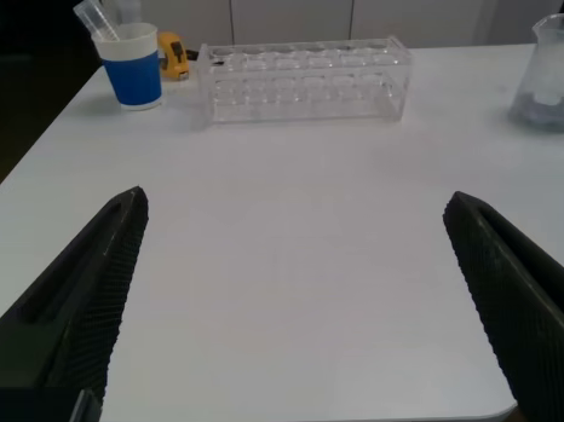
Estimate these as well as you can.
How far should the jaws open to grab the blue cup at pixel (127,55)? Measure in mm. 64 millimeters
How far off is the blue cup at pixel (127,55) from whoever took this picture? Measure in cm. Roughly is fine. 46 centimeters
